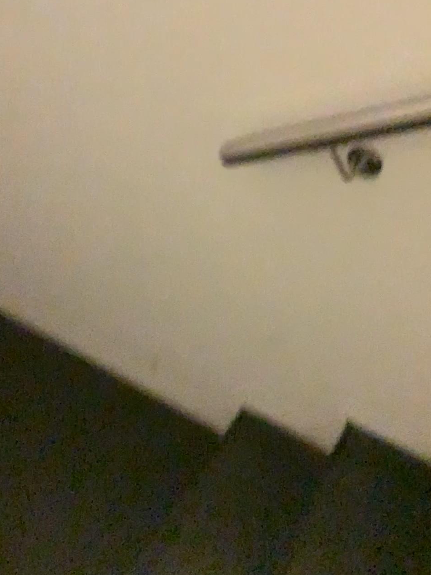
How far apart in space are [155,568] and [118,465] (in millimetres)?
388

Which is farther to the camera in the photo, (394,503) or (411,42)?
(394,503)

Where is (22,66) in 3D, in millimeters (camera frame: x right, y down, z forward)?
(-384, -439, 1445)

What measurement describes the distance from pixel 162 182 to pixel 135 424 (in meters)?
0.88

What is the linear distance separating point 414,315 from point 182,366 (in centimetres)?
70

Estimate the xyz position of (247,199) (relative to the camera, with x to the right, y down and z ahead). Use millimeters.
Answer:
(59, -161, 1345)

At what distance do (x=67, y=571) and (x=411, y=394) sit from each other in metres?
0.95

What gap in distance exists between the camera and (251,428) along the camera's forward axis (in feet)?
6.05

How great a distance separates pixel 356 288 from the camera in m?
1.34

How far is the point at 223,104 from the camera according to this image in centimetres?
123

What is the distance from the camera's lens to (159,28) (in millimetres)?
1199

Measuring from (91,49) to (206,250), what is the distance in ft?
1.48

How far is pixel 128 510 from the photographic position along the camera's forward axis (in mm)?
1923

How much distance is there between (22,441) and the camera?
2056 millimetres

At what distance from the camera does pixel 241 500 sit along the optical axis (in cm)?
176

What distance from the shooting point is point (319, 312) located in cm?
143

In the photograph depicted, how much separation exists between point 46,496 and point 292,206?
1.10m

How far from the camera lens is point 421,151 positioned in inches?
43.9

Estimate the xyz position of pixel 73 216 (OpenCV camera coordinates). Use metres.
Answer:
(-0.32, -0.16, 1.67)
